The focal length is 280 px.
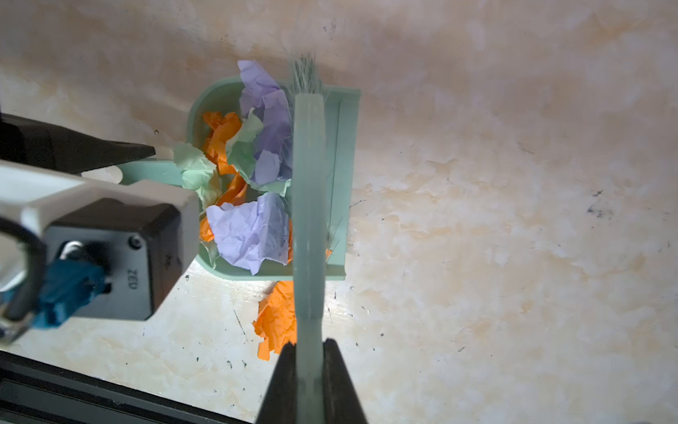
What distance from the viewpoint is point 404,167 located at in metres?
0.26

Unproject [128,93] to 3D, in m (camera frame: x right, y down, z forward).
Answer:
(-0.180, -0.095, 0.213)

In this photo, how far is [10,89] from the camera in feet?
0.65

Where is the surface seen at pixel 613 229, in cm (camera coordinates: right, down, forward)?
(25.7, 1.4, 29.4)

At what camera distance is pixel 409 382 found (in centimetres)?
29.2

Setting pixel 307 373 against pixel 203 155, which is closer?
pixel 307 373

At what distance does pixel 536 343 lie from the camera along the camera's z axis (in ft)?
0.99

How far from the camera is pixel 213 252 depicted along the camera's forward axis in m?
0.20

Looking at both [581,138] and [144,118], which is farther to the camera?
[581,138]

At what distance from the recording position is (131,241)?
0.08 metres

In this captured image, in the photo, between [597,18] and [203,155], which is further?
[597,18]

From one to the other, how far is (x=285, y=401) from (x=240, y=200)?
0.14 metres

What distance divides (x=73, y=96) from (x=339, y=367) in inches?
11.44

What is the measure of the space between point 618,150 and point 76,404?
0.56 meters

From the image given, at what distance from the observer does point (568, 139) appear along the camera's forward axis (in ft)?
0.90

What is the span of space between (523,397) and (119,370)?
0.40m

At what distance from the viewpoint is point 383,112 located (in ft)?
0.81

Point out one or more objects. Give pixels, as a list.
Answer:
- dustpan [345,177]
- teal brush [310,204]
